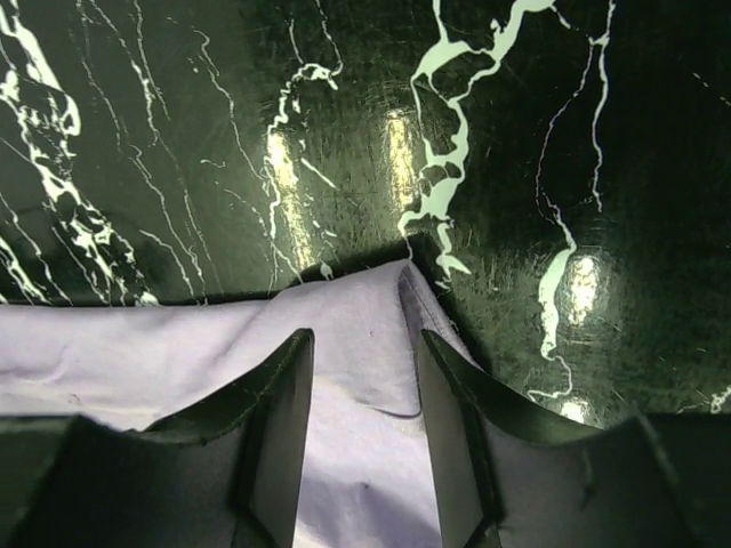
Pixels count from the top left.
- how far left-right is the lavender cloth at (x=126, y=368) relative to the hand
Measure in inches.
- 6.7 inches to the left
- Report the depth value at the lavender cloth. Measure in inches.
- 12.4 inches
